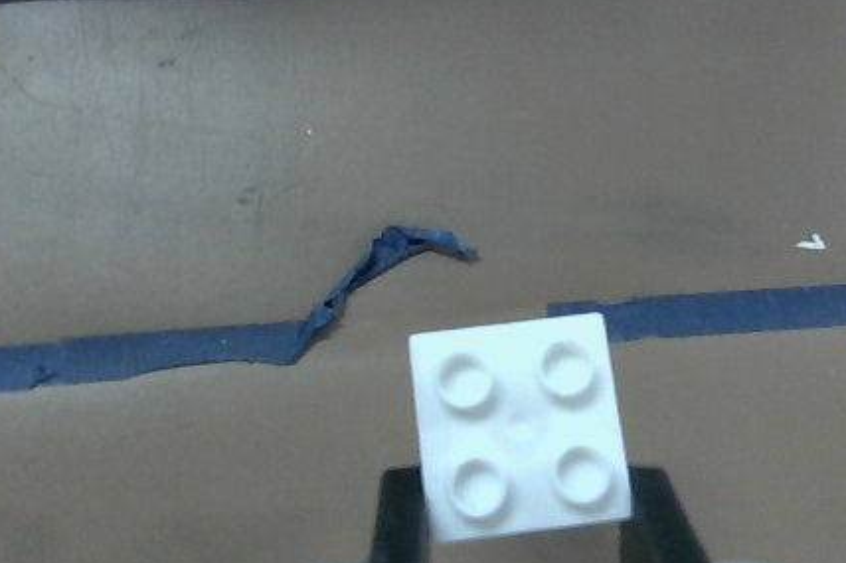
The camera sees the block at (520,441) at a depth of 6 inches.
